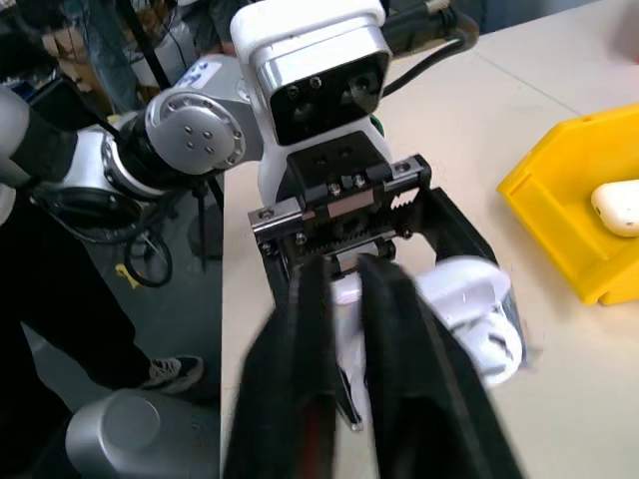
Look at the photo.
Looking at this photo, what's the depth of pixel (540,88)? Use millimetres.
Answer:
It's about 499 millimetres away.
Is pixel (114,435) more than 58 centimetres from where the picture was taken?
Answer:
no
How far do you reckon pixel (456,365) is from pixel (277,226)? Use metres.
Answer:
My estimate is 0.101 metres.
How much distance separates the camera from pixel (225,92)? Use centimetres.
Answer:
About 21.9 centimetres from the camera.
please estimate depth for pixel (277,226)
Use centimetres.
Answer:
It's roughly 15.4 centimetres from the lens.
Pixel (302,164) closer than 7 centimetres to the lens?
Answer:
no
